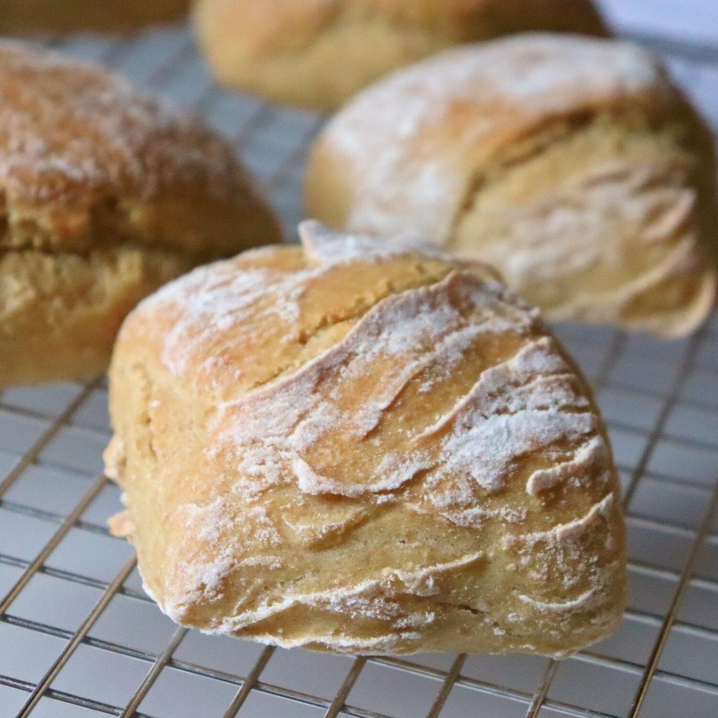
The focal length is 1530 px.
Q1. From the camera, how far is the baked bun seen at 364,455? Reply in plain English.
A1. I'd estimate 25.2 centimeters.

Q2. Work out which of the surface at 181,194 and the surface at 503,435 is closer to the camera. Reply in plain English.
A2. The surface at 503,435, it seems.

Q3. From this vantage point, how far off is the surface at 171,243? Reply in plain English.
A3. 31.8 centimeters, roughly.

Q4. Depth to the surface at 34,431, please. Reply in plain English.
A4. Looks like 32.5 centimeters.

